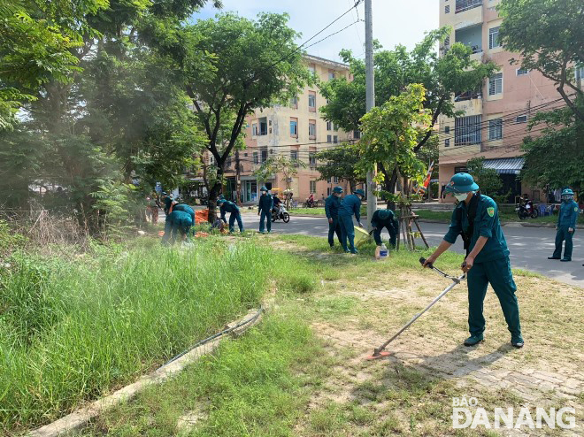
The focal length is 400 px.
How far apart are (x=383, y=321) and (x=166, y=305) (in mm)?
2391

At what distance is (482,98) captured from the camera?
26.3 m

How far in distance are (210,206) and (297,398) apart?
14886 millimetres

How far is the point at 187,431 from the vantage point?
8.33 feet

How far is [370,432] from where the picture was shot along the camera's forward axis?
2.56m

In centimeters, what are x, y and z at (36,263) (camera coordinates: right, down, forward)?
(-277, 49, 436)

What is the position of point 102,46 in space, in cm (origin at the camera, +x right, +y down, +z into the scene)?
(-472, -428, 996)

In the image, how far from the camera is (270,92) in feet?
54.3

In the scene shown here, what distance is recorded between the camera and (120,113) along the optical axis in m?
10.3

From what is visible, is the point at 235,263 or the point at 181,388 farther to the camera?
the point at 235,263

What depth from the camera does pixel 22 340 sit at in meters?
3.37

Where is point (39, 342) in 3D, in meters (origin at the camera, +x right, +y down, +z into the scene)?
(-2.04, 1.00, 3.23)

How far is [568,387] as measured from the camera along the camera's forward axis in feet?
10.0

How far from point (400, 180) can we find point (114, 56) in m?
7.62

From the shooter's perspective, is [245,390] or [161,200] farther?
[161,200]

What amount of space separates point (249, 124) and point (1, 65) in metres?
36.3

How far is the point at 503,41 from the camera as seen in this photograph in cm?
1622

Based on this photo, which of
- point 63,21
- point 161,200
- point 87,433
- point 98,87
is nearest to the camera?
point 87,433

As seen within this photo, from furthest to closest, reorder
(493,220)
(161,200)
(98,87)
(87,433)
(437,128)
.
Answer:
(437,128)
(161,200)
(98,87)
(493,220)
(87,433)

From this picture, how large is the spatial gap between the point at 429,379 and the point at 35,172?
28.2ft

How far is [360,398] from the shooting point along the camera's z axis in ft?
9.73

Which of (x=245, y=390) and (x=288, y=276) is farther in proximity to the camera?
(x=288, y=276)

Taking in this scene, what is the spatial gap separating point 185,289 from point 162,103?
7.63 m
